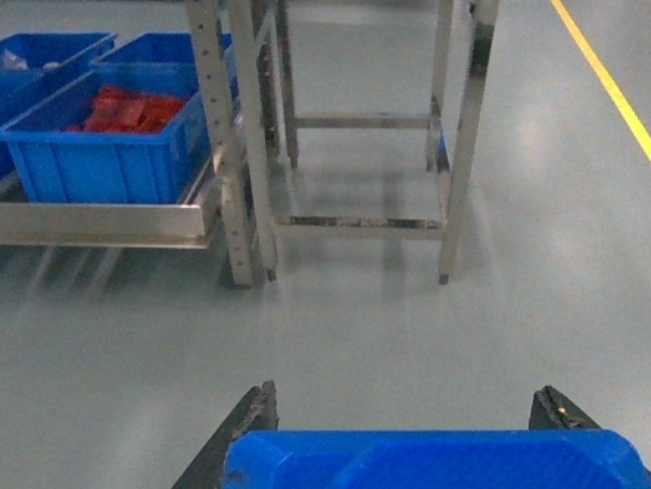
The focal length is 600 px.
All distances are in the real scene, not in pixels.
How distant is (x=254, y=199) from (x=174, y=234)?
0.783 feet

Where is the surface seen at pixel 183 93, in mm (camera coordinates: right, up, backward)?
(-374, 399, -1621)

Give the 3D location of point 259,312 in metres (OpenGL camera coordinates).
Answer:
(-0.166, -0.177, -1.528)

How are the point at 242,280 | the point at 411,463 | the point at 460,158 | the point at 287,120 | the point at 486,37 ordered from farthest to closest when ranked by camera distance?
1. the point at 287,120
2. the point at 242,280
3. the point at 460,158
4. the point at 486,37
5. the point at 411,463

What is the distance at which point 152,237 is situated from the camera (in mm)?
1309

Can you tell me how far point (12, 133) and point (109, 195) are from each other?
21.3 centimetres

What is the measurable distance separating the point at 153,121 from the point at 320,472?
1.527m

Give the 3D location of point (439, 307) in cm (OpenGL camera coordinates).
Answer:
(29.6, -16.4, -152.5)

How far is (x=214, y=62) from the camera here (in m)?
1.190

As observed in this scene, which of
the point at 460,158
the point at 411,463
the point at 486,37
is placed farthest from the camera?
the point at 460,158

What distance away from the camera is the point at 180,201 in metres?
1.303

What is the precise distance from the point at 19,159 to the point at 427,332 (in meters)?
0.983

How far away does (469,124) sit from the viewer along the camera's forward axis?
1278 millimetres

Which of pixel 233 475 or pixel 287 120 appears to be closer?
pixel 233 475

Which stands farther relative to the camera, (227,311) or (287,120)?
(287,120)

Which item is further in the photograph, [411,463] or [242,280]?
[242,280]

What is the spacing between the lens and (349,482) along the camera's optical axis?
0.063 m

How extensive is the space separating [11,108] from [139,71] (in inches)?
12.86

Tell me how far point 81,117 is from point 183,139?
1.234 feet

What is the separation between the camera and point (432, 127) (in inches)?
74.00

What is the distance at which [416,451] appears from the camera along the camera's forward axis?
0.062 metres

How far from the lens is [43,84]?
62.45 inches

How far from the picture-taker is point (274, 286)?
160.5 cm
